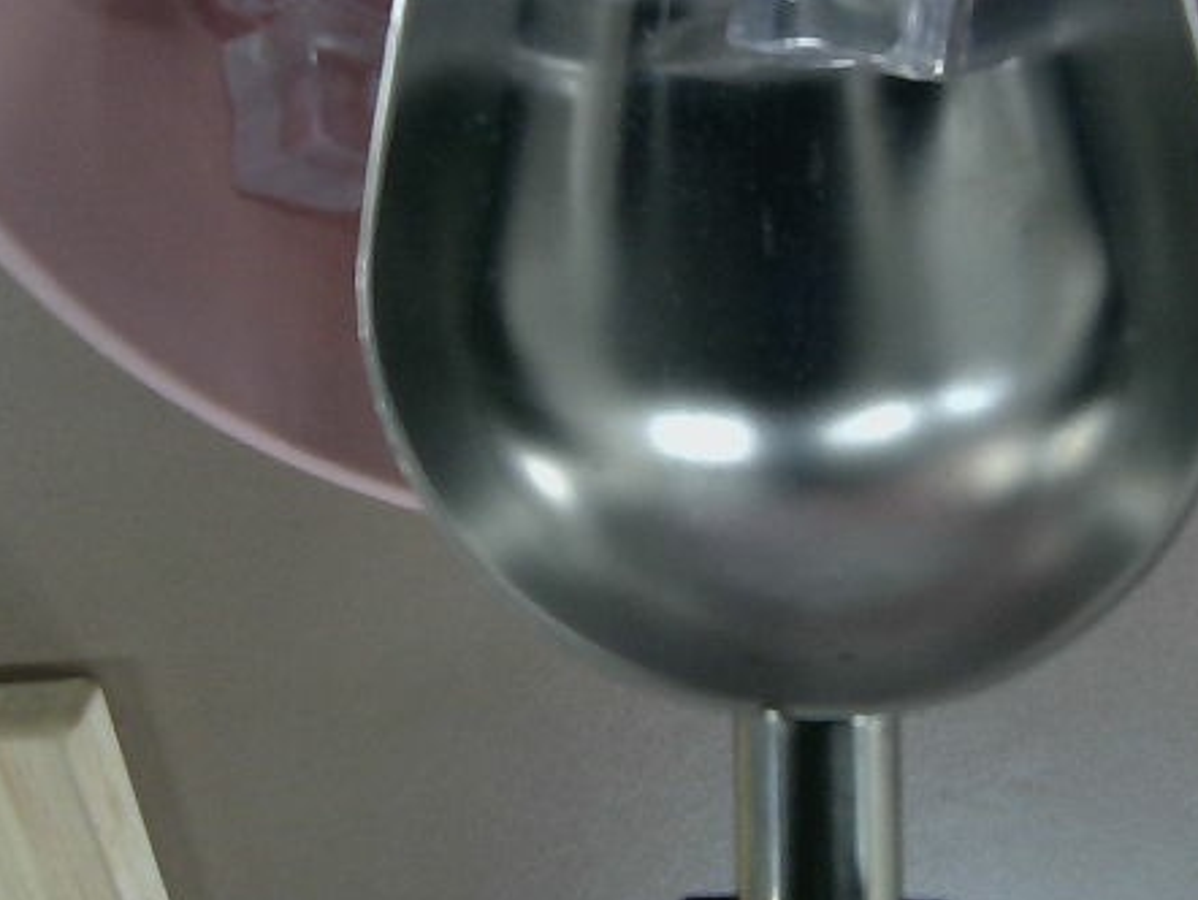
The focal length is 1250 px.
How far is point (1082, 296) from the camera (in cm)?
14.4
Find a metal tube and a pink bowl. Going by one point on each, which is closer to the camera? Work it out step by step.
Metal tube: at (819, 779), depth ≈ 12.1 cm
Pink bowl: at (23, 42), depth ≈ 16.0 cm
Comparison: 12.1 < 16.0
Answer: metal tube
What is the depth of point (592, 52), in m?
0.15
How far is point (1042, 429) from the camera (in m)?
0.14
